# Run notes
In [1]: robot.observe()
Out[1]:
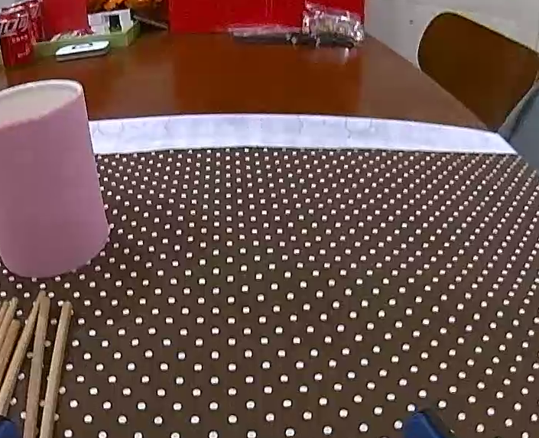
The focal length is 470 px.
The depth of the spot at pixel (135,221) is 33 centimetres.
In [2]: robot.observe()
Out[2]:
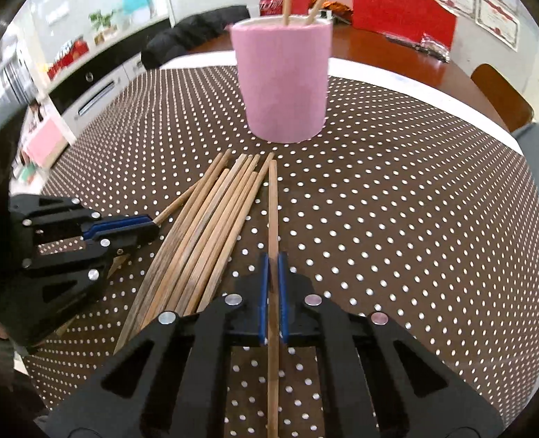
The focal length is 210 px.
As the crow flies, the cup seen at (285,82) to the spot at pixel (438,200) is 16 centimetres.
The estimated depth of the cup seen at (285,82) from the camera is 14 centimetres.
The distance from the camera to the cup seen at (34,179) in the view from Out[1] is 25 centimetres.
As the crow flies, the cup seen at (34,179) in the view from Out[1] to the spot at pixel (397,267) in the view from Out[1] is 23 centimetres.
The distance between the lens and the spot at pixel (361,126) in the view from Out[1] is 48 centimetres.
